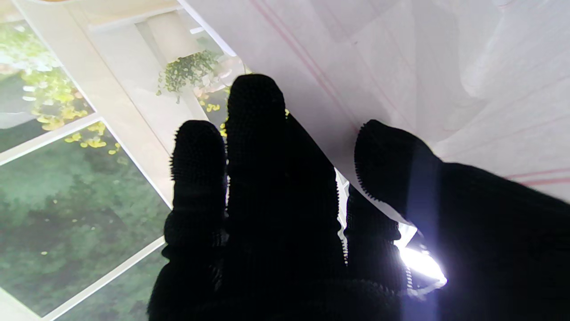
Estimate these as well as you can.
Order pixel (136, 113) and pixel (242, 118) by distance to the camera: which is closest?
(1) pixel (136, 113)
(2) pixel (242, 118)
2
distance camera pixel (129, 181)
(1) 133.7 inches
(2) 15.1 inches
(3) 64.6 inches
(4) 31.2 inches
2
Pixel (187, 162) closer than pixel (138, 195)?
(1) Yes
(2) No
1
